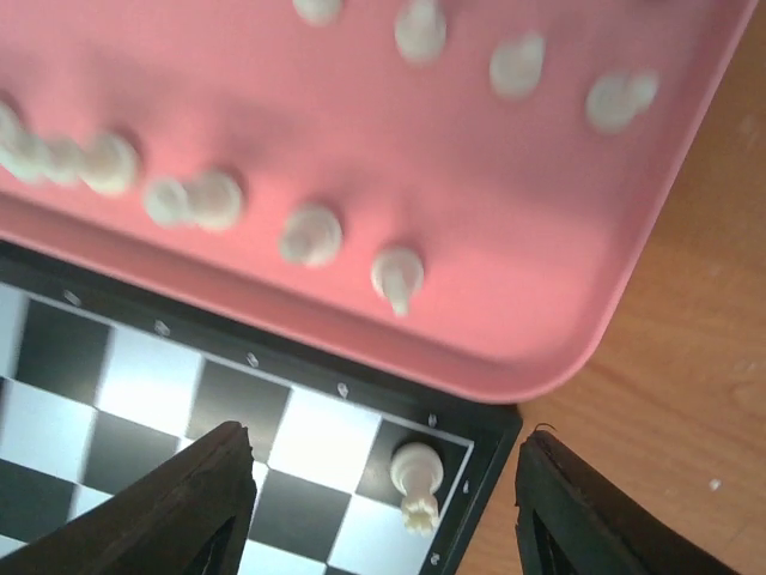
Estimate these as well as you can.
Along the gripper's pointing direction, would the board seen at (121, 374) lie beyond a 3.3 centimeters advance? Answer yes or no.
Yes
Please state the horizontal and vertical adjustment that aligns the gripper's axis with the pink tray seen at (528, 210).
5 centimeters right / 3 centimeters up
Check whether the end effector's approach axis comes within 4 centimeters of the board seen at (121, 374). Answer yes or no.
No
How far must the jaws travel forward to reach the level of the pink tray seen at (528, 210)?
Roughly 8 centimeters
